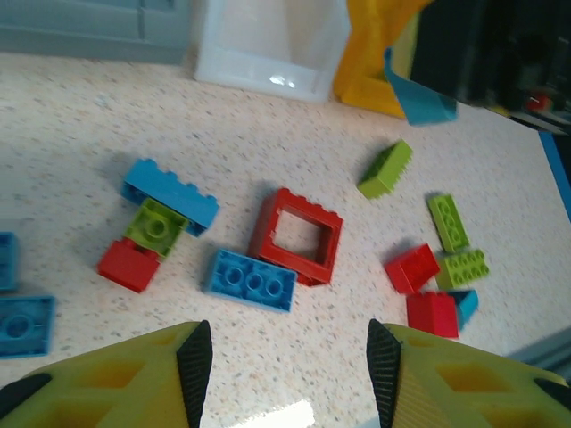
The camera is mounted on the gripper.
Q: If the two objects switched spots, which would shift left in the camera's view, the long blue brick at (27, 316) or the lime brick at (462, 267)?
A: the lime brick
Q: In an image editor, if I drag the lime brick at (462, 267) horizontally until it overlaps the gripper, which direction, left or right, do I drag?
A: left
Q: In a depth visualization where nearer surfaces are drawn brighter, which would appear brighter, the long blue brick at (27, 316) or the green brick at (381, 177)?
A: the long blue brick
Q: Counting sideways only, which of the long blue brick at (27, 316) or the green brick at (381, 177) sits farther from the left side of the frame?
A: the green brick
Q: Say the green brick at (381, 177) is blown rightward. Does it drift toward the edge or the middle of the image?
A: the edge
